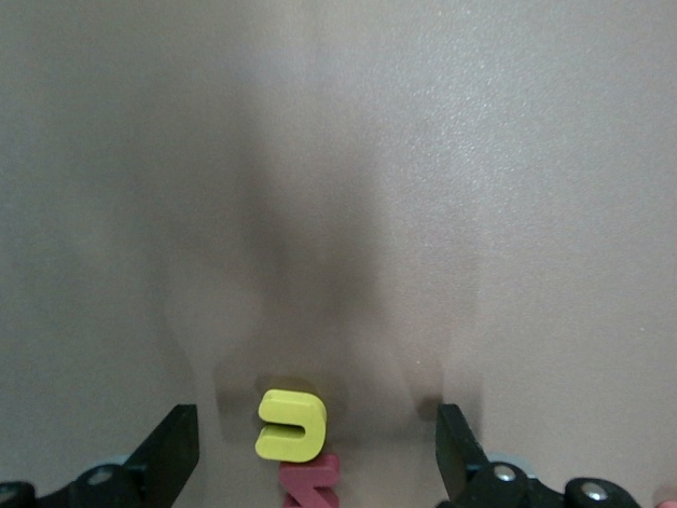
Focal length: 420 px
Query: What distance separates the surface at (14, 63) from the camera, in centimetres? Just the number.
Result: 13.5
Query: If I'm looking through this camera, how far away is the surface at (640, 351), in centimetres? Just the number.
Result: 14.5
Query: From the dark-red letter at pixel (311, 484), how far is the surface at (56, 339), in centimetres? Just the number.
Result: 10.7
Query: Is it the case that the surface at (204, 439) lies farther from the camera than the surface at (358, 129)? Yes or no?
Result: Yes.
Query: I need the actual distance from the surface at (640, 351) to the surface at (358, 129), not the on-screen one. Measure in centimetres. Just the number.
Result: 12.6
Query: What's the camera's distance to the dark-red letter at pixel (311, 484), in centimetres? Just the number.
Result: 15.2
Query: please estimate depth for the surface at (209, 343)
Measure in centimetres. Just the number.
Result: 15.0
